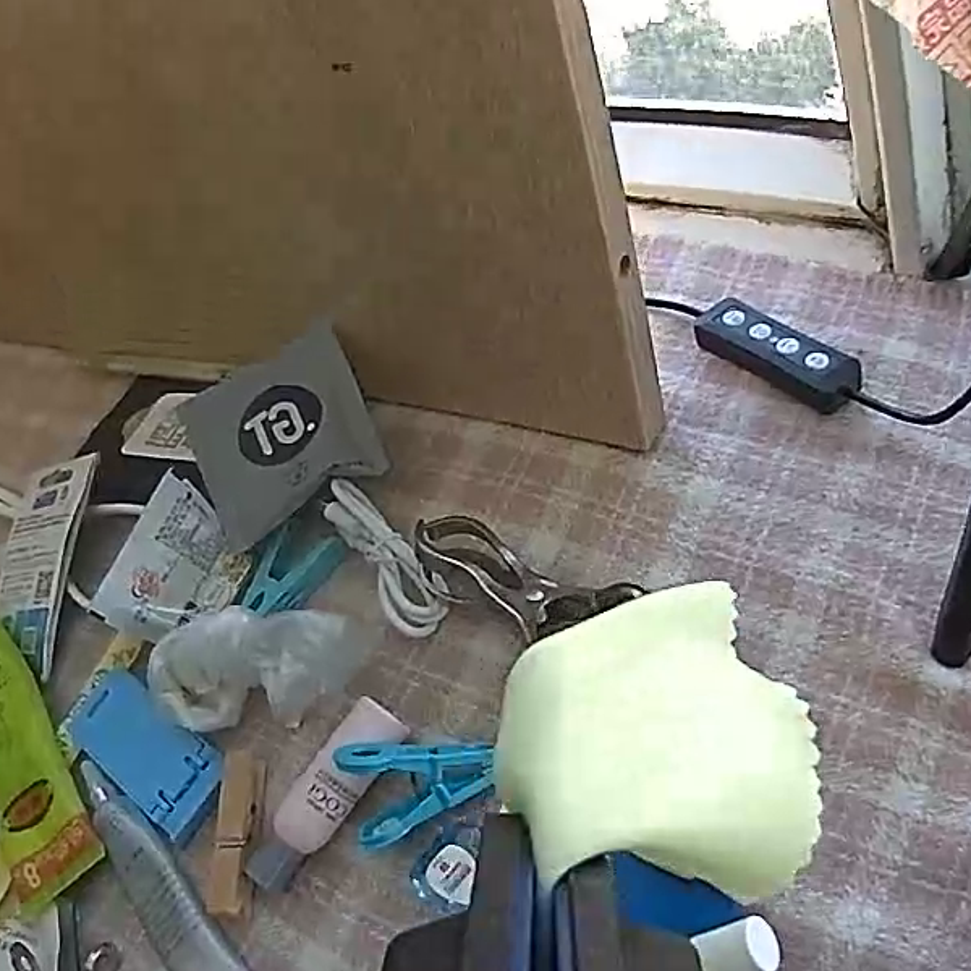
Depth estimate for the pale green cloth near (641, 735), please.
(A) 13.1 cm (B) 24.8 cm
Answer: (A) 13.1 cm
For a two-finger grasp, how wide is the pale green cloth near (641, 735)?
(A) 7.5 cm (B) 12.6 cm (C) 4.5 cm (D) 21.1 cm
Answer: (C) 4.5 cm
